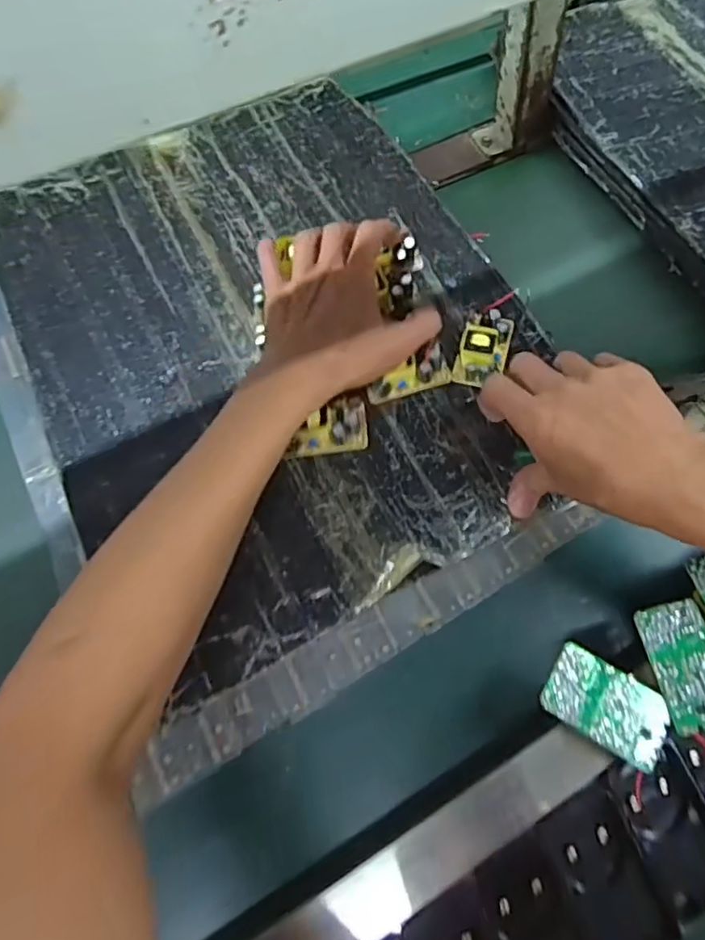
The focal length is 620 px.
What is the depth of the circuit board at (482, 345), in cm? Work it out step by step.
Edge pixels: (494, 310), (475, 388)
Physical size ≈ 6.2 cm
Size in the image = sqrt((494 - 475)^2 + (388 - 310)^2) = 80 px
Distance from the camera = focal length * physical size / size in the image = 620 * 6.2 / 80 = 48.0 cm
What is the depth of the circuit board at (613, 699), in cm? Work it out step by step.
Edge pixels: (550, 672), (665, 741)
Physical size ≈ 7.3 cm
Size in the image = sqrt((665 - 550)^2 + (741 - 672)^2) = 134 px
Distance from the camera = focal length * physical size / size in the image = 620 * 7.3 / 134 = 33.8 cm
